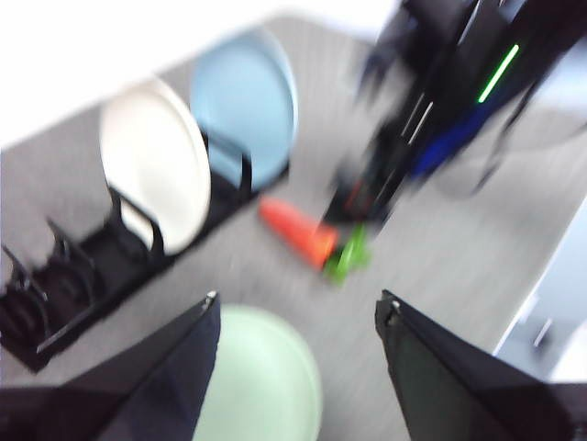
For pixel (458, 366) versus pixel (368, 388), closer to the camera is pixel (458, 366).
The distance from pixel (517, 62) to pixel (183, 302) is 417 millimetres.
The camera sees pixel (182, 390) at a depth of 99 millimetres.
Pixel (260, 399) is at a depth of 421 millimetres.
The z-distance from the camera to pixel (183, 302) is 504 millimetres.
